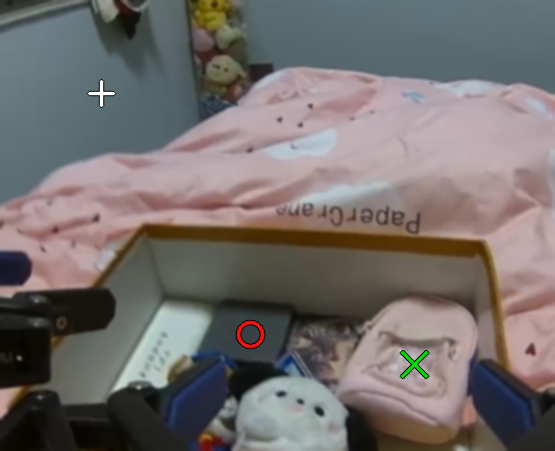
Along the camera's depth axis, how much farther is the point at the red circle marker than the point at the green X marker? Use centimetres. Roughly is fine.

Something like 8 centimetres.

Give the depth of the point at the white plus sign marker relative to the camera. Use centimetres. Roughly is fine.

It's 167 centimetres away.

